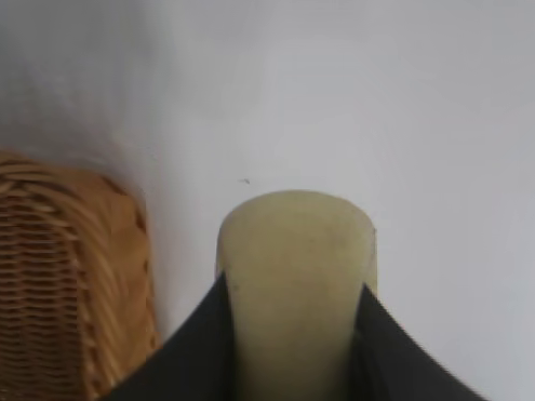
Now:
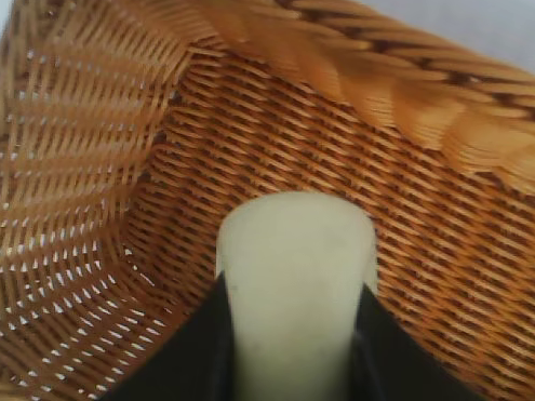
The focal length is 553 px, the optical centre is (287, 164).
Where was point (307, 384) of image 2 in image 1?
moved
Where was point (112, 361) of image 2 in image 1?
out of view
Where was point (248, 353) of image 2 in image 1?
moved
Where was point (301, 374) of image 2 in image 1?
moved
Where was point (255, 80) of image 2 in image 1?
out of view
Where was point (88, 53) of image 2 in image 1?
out of view
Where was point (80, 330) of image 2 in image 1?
out of view
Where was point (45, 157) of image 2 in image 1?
out of view
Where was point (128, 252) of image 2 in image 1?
out of view
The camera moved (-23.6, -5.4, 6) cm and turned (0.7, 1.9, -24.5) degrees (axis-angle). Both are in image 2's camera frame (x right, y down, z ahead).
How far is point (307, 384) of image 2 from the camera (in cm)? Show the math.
In image 1: it moved, so can't triangulate
Depth by eye ~ 8.7 cm
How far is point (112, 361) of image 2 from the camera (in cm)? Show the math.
In image 1: out of view, so can't triangulate
Depth by eye ~ 23.7 cm
